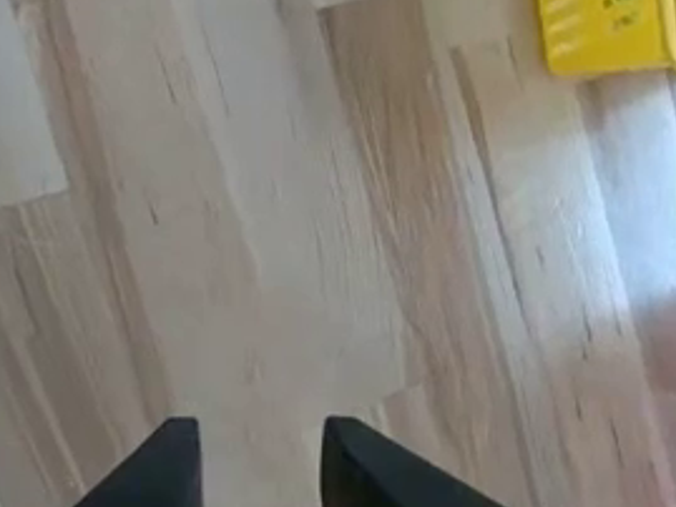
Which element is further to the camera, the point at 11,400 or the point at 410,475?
the point at 11,400

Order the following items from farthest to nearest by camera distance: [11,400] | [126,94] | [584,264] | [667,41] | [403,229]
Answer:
[584,264] > [403,229] > [667,41] > [126,94] > [11,400]

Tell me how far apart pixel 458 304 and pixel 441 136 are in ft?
0.177

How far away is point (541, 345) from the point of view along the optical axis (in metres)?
0.287

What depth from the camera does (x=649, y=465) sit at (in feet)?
1.012

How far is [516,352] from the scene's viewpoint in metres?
0.282

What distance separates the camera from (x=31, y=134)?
8.11 inches

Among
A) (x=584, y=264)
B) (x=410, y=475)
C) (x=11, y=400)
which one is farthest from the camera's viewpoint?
(x=584, y=264)

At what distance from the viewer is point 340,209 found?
0.251 m

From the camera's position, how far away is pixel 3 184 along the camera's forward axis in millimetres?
201

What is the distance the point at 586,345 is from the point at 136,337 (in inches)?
6.31

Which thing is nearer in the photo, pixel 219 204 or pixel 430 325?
pixel 219 204

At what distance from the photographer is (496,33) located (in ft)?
0.934

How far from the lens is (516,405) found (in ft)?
0.921

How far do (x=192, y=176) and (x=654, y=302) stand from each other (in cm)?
17.9

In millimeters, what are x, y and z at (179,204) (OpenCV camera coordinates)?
(-44, -14, 226)

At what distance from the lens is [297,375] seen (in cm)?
24.1

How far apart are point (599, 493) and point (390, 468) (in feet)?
0.759

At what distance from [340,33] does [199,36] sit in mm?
46

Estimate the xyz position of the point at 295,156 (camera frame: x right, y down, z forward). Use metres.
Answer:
(-0.013, -0.028, 0.245)

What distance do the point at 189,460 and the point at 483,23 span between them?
22.6 cm

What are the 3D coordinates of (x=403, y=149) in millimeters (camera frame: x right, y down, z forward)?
(19, -32, 264)

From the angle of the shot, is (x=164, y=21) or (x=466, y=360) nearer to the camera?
(x=164, y=21)
